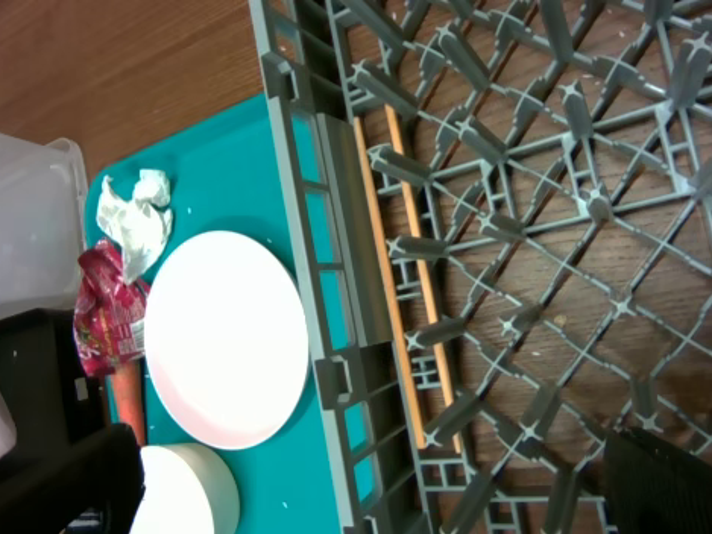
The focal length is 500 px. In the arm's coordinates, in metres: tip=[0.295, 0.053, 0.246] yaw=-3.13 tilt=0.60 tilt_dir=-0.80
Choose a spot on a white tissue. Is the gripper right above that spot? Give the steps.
White tissue: at (137, 226)
Where the gripper would land: (539, 324)
Gap right in the picture ≈ -0.357 m
Gap up in the picture ≈ 0.073 m
Picture right, in the arm's axes = (cos(yaw), sin(yaw)) = (cos(-3.13), sin(-3.13)) = (-1.000, -0.012)
Picture up, in the arm's axes = (-sin(yaw), cos(yaw)) = (0.012, -1.000)
Move = gap right × picture right + gap up × picture up = -0.357 × (-1.000, -0.012) + 0.073 × (0.012, -1.000) = (0.358, -0.069) m
Target = tip + move = (0.295, 0.053) + (0.358, -0.069) = (0.653, -0.016) m
Distance to move = √(0.358² + (-0.069)²) = 0.365 m
Lined up (within 0.02 m)? 0.365 ≥ 0.02, so no
